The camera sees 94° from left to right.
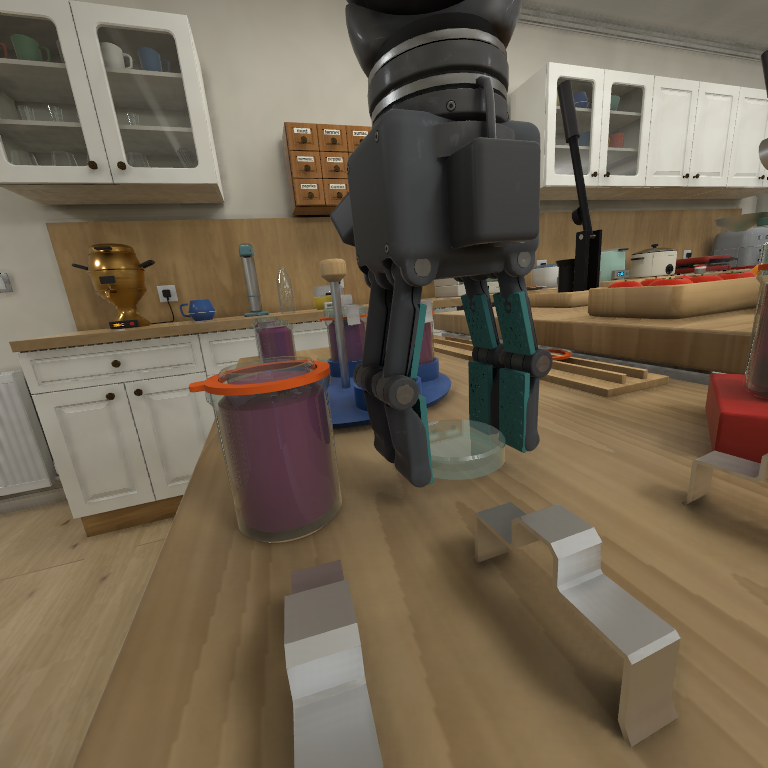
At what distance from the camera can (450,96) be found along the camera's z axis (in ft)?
0.46

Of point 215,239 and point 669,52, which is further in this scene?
point 669,52

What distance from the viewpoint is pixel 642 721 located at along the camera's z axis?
0.09 metres

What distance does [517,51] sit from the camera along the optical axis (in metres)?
2.22

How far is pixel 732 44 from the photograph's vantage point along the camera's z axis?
266.8 centimetres

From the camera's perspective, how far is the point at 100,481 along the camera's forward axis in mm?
1524

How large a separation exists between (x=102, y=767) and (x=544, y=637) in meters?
0.12

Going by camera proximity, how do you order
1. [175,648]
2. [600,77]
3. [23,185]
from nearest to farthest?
[175,648], [23,185], [600,77]

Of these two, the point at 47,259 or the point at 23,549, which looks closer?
the point at 23,549

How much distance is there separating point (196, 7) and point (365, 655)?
2.61m

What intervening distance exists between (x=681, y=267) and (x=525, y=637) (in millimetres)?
3664

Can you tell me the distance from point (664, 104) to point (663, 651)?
3.31 metres

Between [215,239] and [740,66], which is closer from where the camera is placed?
[215,239]

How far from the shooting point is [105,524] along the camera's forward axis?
1.61 metres

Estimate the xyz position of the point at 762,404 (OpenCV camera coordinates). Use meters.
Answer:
(0.216, 0.012, 0.203)

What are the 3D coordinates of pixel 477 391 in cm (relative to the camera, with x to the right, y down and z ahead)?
(6.0, 0.5, 23.0)

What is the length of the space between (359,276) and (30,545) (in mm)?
2066

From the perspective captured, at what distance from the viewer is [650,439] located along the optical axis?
0.781ft

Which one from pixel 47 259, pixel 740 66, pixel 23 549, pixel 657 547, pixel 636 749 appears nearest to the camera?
pixel 636 749

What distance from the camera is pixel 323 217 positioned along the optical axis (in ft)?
6.75

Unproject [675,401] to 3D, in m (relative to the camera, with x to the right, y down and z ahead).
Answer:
(0.247, 0.015, 0.302)

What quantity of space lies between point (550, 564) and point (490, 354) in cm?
11.8

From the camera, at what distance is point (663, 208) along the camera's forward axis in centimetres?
285.2
